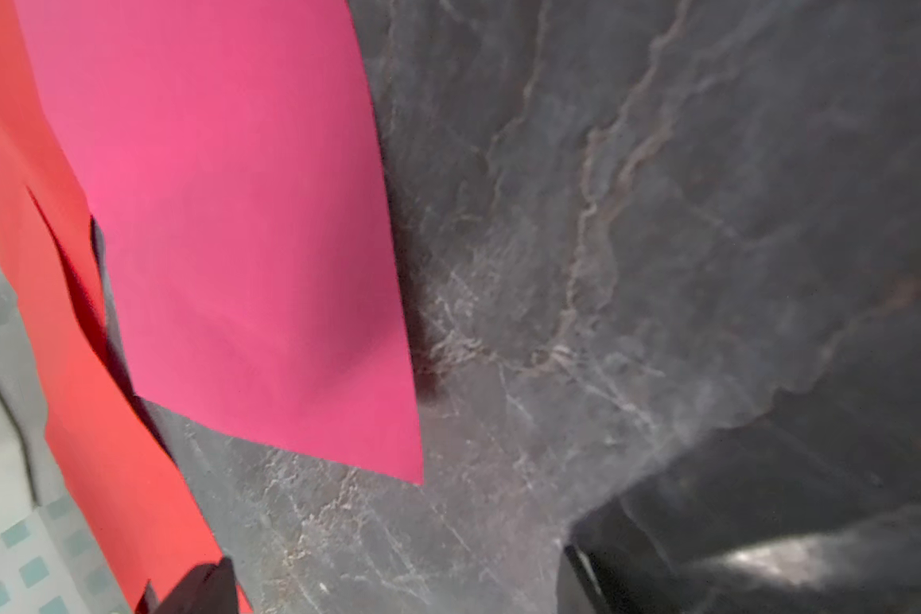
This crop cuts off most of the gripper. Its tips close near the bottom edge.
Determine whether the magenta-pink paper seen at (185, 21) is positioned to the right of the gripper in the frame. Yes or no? No
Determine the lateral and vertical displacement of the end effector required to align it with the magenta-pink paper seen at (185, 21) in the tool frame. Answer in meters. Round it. 0.05 meters left; 0.09 meters up
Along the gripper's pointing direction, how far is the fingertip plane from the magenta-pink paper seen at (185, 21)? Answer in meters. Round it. 0.07 meters
